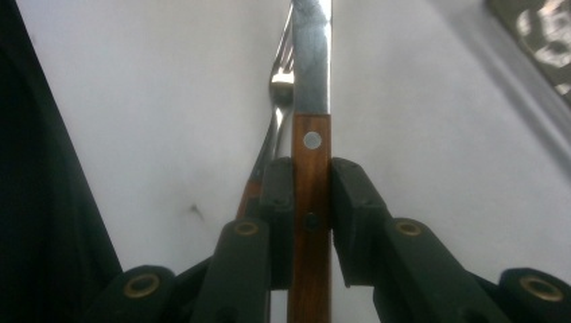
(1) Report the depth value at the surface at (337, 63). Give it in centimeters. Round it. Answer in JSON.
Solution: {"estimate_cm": 17}
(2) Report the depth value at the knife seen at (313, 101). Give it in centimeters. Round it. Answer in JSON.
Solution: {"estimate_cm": 9}
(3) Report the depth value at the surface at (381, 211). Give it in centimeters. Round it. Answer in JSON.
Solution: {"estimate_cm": 7}
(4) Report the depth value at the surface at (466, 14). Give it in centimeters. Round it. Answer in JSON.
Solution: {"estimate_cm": 17}
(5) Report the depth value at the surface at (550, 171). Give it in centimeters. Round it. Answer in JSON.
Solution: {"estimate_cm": 15}
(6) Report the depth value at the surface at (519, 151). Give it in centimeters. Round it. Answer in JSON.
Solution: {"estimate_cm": 15}
